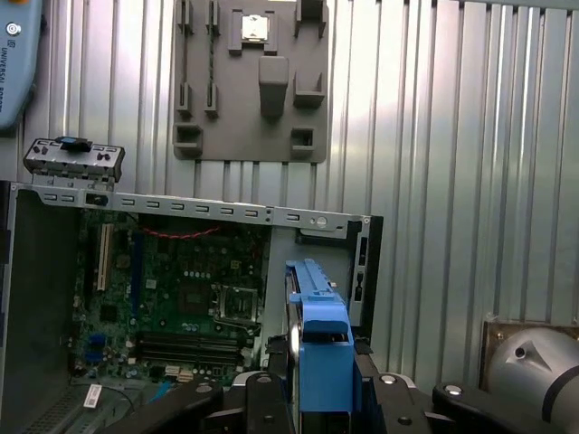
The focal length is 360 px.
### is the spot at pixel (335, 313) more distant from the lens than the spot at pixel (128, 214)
No

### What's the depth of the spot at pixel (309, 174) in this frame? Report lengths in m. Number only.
0.501

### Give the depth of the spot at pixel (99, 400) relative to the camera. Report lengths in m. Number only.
0.436

